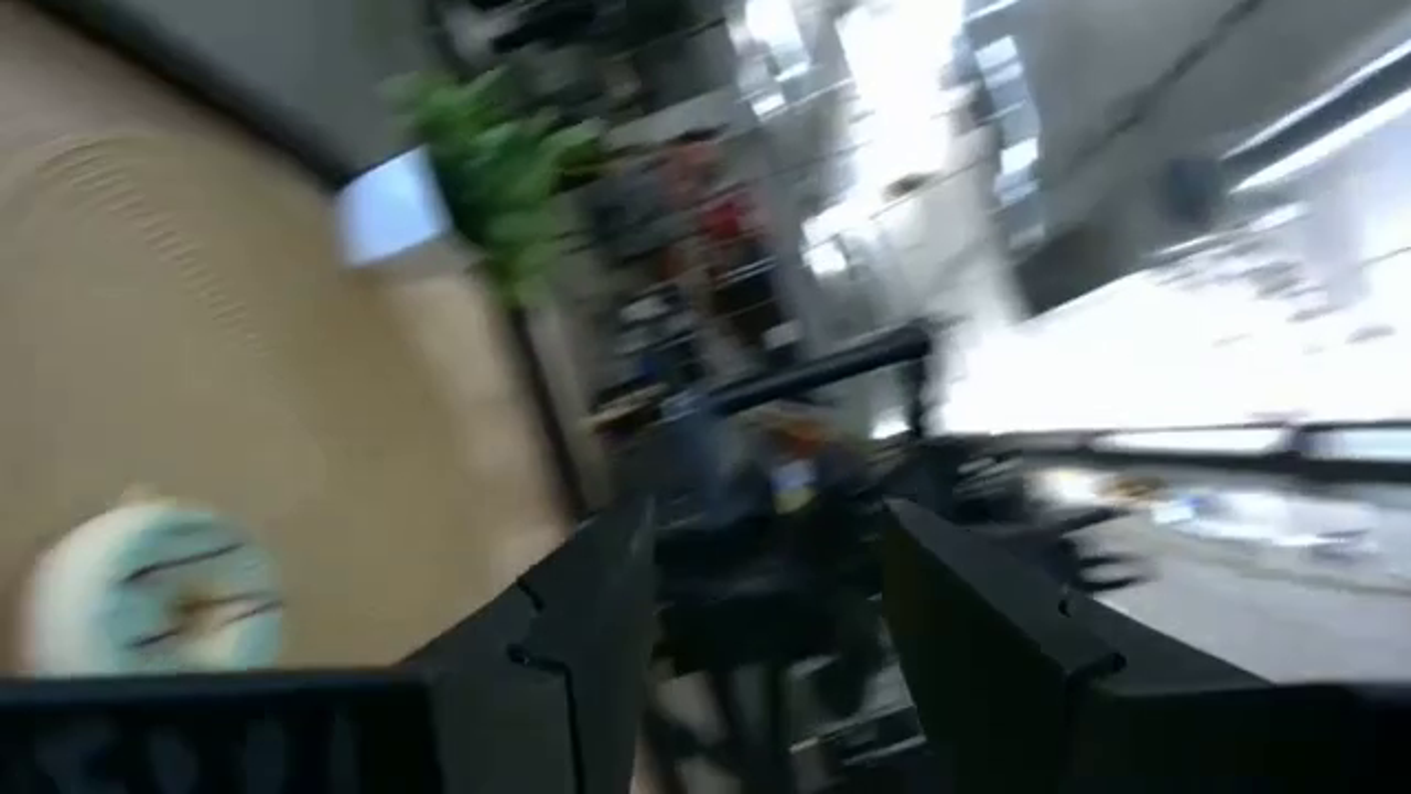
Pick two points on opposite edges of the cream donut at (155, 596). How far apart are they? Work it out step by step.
Real size ≈ 7.5 cm
Edges: (29, 587), (274, 587)
Apparent size = 274 − 29 = 245 px
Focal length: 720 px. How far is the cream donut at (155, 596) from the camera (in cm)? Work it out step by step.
Distance = focal length × real size / apparent size = 720 × 7.5 / 245 = 22.0 cm
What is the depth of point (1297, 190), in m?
2.847
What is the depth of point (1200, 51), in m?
3.034
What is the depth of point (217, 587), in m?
0.245
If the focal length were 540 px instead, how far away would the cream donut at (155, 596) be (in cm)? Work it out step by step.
Distance = focal length × real size / apparent size = 540 × 7.5 / 245 = 16.5 cm
